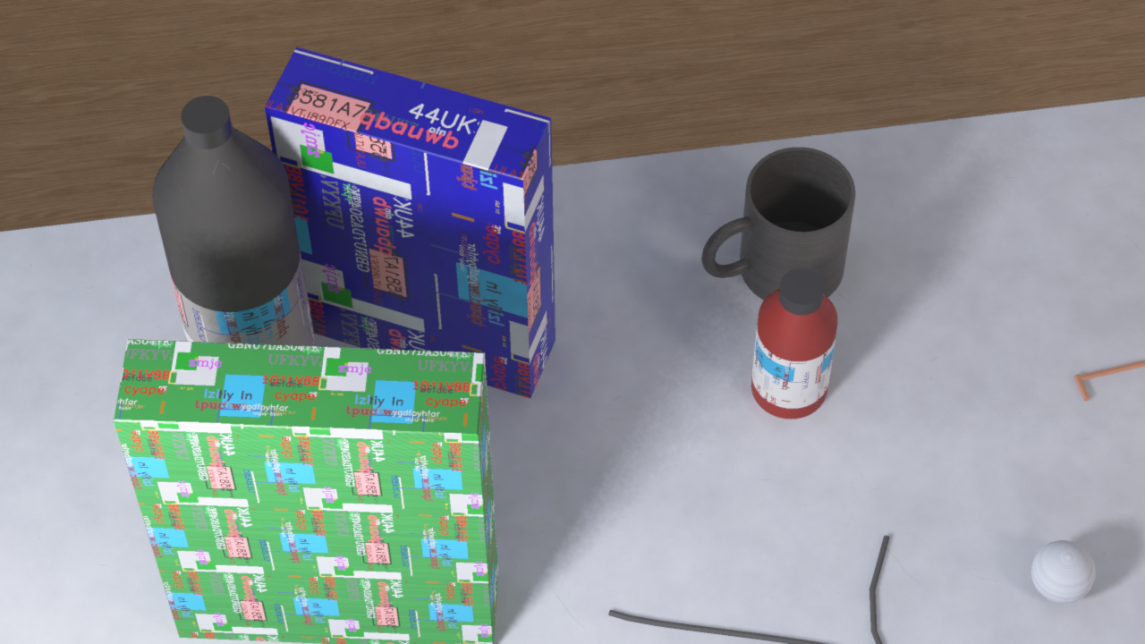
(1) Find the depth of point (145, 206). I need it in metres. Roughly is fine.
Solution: 2.9 metres
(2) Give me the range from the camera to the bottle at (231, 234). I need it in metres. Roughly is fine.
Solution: 1.6 metres
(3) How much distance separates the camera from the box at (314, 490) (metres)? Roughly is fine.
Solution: 1.5 metres
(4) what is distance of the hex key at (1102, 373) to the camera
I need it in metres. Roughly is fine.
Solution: 1.8 metres
